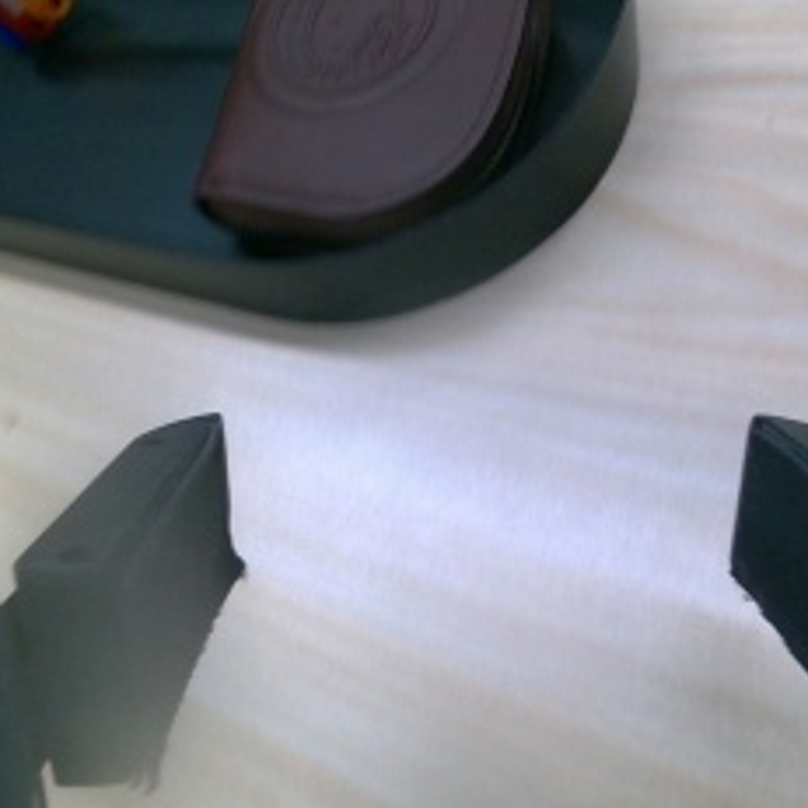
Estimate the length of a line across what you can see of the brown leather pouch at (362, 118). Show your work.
Real size: about 8.0 cm
Endpoints: (222, 118), (519, 118)
Apparent size = 519 - 222 = 297 px
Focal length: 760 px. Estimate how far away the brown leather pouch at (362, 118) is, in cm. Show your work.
Distance = focal length * real size / apparent size = 760 * 8.0 / 297 = 20.5 cm
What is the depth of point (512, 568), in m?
0.16
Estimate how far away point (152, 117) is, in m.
0.26
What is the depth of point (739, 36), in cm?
19.9
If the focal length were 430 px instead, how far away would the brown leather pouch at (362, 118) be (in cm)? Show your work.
Distance = focal length * real size / apparent size = 430 * 8.0 / 297 = 11.6 cm
